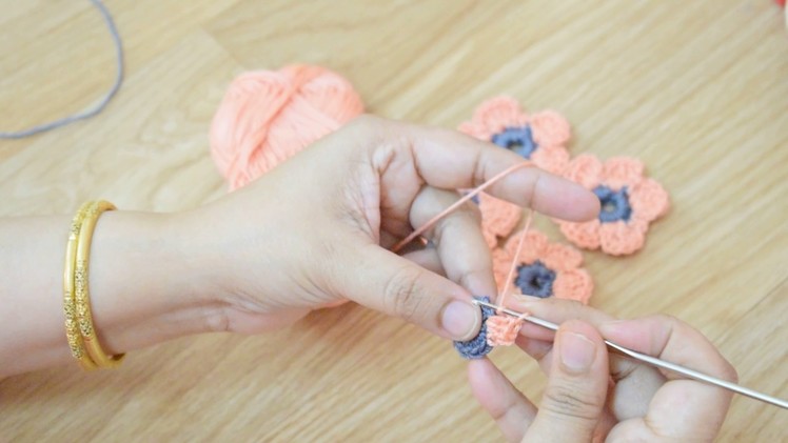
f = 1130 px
Which is further into the scene, the gold bracelet @ (x=82, y=287) or the ball of peach yarn @ (x=277, y=118)?
Answer: The ball of peach yarn, it's more distant.
Guess the length of the gold bangle @ (x=70, y=295). No need to be exact.
Answer: I'd say 6 centimeters.
Any idea how far the ball of peach yarn @ (x=277, y=118) is from the gold bracelet @ (x=82, y=287)? No need to be exact.
Answer: ~12 centimeters
Can you estimate how long the gold bracelet @ (x=82, y=287) is? No need to be exact.
Answer: Best guess, 6 centimeters.
